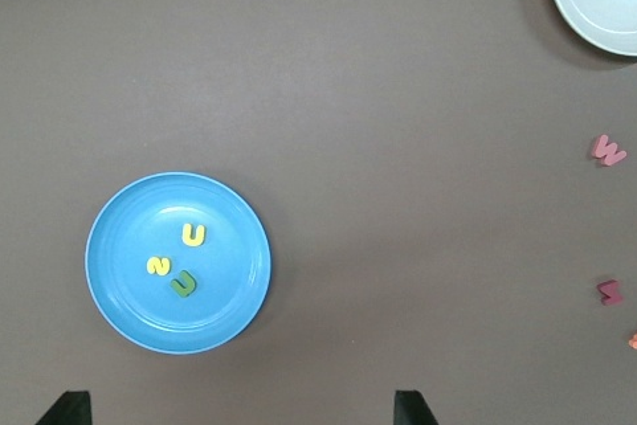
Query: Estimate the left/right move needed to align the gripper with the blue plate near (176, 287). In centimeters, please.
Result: 10.0 to the left
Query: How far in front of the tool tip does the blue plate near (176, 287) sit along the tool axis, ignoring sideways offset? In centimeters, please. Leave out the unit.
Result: 39.3
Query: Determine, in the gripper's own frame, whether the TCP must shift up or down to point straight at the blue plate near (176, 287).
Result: down
